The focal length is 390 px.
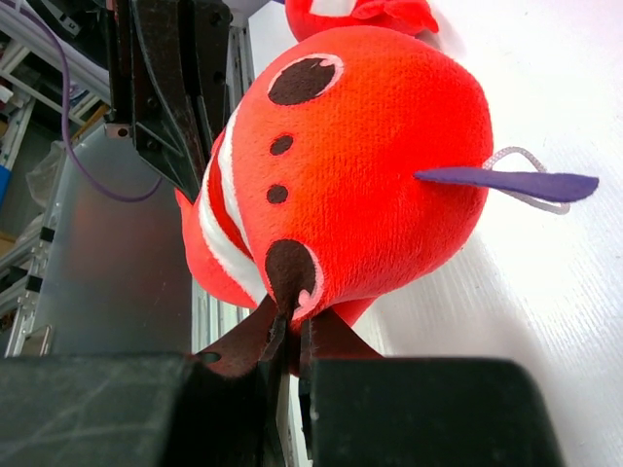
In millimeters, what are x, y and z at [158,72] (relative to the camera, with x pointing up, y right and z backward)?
(92, -87, -214)

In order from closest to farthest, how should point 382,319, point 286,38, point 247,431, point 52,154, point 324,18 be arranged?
1. point 247,431
2. point 382,319
3. point 324,18
4. point 286,38
5. point 52,154

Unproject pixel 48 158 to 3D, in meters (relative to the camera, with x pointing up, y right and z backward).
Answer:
(0.256, -0.869, -1.246)

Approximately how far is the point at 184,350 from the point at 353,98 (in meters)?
0.422

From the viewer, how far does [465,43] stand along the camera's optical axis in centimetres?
40.9

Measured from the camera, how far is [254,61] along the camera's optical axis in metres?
0.640

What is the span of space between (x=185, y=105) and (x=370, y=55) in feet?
0.470

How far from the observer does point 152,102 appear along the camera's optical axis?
0.241 meters

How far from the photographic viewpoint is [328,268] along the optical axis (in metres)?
0.105

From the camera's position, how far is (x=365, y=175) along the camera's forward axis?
108 mm

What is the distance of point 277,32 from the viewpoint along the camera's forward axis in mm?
635

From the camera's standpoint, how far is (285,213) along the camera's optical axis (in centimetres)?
10.9

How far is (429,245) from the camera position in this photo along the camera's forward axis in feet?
0.372

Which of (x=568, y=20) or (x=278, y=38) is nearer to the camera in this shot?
(x=568, y=20)

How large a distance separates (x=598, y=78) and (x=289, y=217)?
34.8 cm

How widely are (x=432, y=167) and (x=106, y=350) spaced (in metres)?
0.570

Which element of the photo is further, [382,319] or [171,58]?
[382,319]

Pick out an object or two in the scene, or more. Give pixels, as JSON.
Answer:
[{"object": "purple tag", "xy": [507, 182]}]
